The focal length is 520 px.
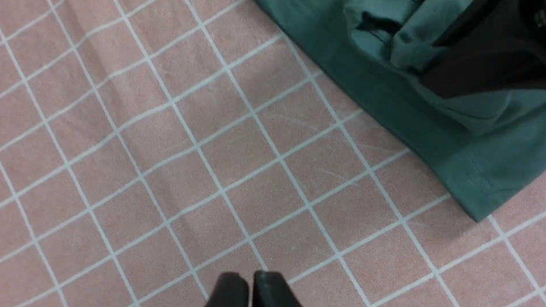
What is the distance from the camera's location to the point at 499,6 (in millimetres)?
241

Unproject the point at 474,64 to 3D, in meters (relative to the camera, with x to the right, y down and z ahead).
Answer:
(0.096, -0.042, 0.260)

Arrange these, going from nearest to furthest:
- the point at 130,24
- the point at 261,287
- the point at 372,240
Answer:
the point at 261,287, the point at 372,240, the point at 130,24

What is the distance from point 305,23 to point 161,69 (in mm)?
113

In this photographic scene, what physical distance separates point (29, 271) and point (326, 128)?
24.3 cm

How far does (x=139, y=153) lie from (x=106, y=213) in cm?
5.1

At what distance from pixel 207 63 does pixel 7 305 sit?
9.15 inches

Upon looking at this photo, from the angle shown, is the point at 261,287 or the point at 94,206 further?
the point at 94,206

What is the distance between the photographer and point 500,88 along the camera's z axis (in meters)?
0.267

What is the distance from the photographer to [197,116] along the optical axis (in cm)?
38.3

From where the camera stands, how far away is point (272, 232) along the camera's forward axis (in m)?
0.360

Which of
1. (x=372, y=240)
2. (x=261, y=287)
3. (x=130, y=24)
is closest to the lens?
(x=261, y=287)

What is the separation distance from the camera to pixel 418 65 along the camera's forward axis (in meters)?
0.309

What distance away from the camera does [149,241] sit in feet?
1.211

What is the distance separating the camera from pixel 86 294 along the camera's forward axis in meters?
0.368

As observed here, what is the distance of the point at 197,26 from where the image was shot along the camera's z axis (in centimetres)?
39.6

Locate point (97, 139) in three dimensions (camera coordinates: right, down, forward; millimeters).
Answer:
(-133, -11, 388)

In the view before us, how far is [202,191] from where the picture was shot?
369 mm

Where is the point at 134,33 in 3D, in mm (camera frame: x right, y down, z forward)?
(-107, -93, 401)

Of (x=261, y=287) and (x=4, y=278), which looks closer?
(x=261, y=287)

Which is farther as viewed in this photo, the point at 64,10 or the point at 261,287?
the point at 64,10

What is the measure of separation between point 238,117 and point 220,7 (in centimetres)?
8.7

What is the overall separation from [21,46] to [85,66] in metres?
0.061
